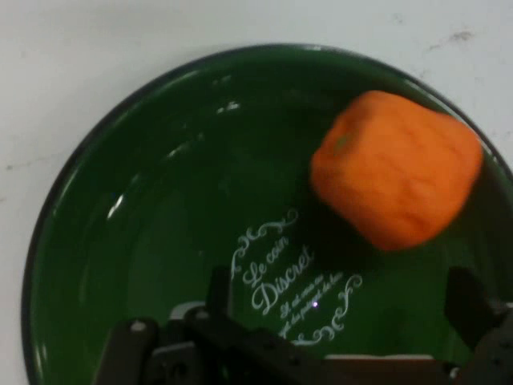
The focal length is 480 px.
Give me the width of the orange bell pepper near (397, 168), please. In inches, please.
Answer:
2.3
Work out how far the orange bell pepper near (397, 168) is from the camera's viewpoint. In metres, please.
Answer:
0.178
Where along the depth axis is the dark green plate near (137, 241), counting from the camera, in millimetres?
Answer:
233
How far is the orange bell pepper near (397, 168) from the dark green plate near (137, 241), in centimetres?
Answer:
12.6
